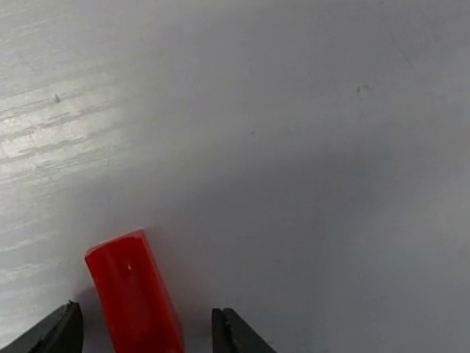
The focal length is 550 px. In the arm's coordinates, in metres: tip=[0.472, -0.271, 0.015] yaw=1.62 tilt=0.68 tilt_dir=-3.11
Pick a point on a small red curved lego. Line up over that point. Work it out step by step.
Small red curved lego: at (136, 305)
Where the gripper would land: (144, 315)
Offset right in the picture ≈ -0.002 m
Offset up in the picture ≈ 0.004 m
Picture right, in the arm's axes = (cos(yaw), sin(yaw)) = (cos(1.62), sin(1.62)) = (-0.049, 0.999)
Picture up, in the arm's axes = (-sin(yaw), cos(yaw)) = (-0.999, -0.049)
Move = offset right * picture right + offset up * picture up = -0.002 * (-0.049, 0.999) + 0.004 * (-0.999, -0.049) = (-0.004, -0.002) m
Goal = tip + move = (0.472, -0.271) + (-0.004, -0.002) = (0.468, -0.273) m
Length of the move = sqrt((-0.004)^2 + (-0.002)^2) = 0.004 m
Lined up already (within 0.02 m)? 0.004 < 0.02, so yes
